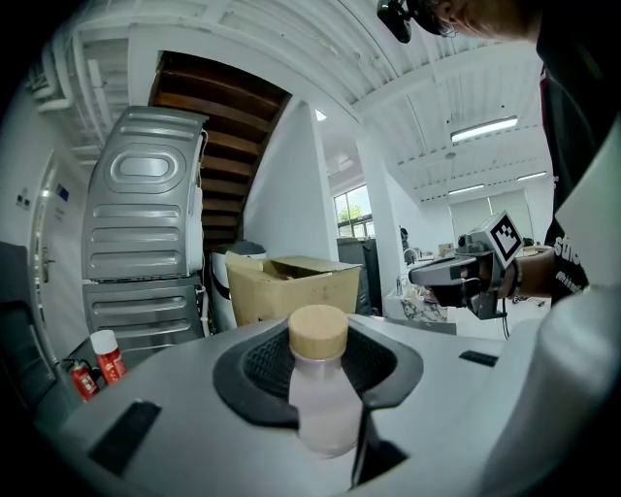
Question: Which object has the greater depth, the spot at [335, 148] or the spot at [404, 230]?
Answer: That would be the spot at [404, 230].

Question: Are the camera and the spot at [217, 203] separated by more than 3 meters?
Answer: no

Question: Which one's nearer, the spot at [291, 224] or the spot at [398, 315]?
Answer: The closer one is the spot at [398, 315].

